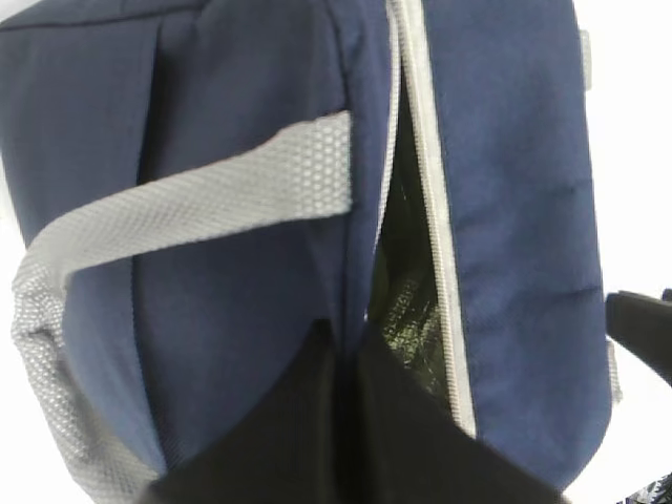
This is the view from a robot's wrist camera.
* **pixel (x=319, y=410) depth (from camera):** 7.9 centimetres
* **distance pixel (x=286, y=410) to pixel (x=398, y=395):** 1.9 centimetres
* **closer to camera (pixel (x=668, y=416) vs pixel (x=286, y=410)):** Pixel (x=286, y=410)
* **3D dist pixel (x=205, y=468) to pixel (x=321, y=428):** 1.8 centimetres
